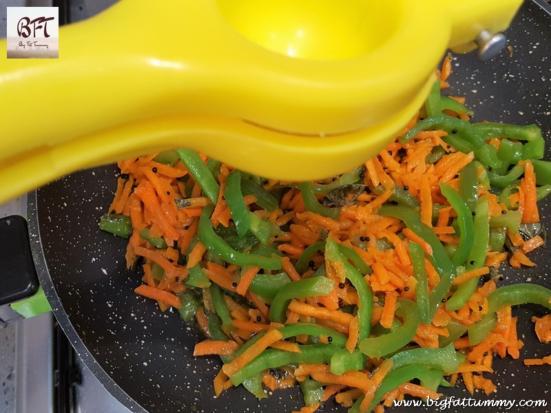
Checking: how far is the green capsicum strip at (286, 359) from my camera right now? Answer: Roughly 11.5 in.
Depth of the grated carrot at (252, 352) from the viewer? Answer: Roughly 11.4 in.
To pick up the grated carrot at (252, 352), how wide is it across? Answer: Roughly 0.2 in.
